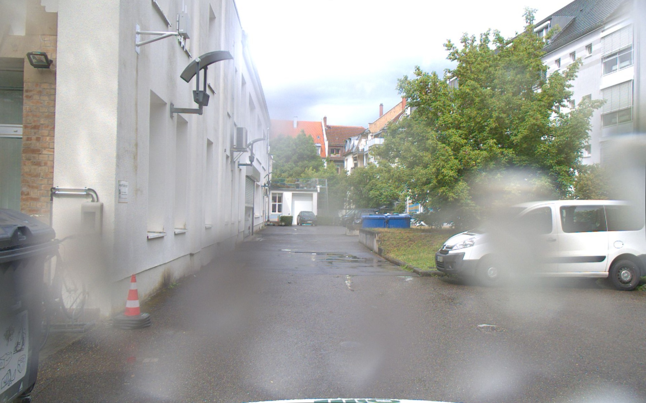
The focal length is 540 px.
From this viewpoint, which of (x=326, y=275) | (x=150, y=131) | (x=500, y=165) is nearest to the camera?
(x=150, y=131)

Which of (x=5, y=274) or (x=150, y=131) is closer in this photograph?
(x=5, y=274)

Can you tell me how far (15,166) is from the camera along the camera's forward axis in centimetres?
781

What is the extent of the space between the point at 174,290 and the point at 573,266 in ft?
27.9

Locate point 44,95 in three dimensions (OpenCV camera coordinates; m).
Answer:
(-3.72, -1.29, 7.13)

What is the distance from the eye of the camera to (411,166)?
2357 centimetres

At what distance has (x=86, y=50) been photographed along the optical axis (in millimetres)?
7040

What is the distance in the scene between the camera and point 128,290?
7.61m

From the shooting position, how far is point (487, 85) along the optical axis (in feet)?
71.5

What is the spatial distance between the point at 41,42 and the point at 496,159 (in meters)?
16.2

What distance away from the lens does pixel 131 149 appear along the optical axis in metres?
7.61

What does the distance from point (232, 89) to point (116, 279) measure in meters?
13.6

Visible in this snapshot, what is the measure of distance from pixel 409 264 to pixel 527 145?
7386mm

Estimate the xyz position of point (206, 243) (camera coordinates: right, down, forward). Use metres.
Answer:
(-3.24, 1.15, 14.41)

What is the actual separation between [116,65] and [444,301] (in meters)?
6.11

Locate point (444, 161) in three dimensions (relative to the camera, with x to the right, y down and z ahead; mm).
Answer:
(4167, -1267, 19451)

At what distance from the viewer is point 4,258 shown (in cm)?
298

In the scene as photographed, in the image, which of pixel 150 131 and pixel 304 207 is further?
pixel 304 207

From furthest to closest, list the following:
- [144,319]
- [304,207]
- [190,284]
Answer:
[304,207], [190,284], [144,319]

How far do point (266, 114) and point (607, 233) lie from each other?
32466 millimetres

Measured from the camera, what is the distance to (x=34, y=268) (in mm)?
3388

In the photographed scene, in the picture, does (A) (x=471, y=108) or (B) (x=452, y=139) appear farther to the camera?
(A) (x=471, y=108)

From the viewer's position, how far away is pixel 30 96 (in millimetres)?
7143
